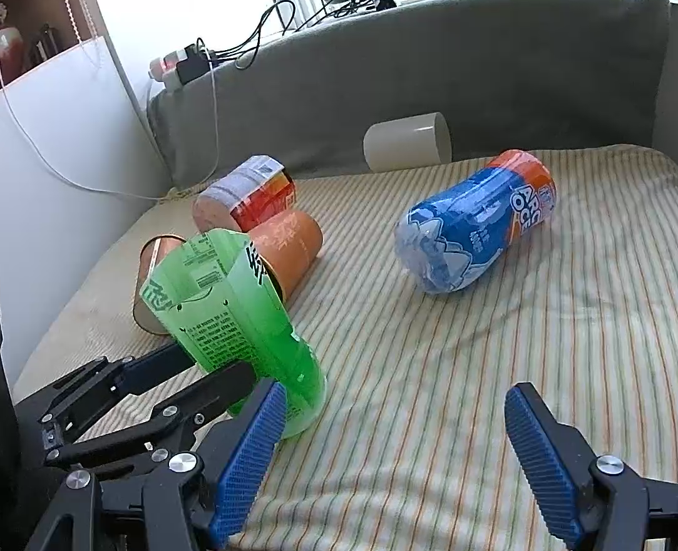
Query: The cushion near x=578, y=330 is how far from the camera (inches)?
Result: It's roughly 7.9 in from the lens.
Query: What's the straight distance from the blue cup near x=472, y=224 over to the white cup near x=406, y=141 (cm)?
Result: It's about 23.2 cm.
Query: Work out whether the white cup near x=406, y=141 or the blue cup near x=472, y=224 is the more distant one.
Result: Farther: the white cup
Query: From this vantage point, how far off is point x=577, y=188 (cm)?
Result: Roughly 29.9 cm from the viewpoint.
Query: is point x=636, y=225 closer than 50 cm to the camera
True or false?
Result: True.
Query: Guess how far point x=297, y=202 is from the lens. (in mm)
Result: I'd estimate 470 mm.
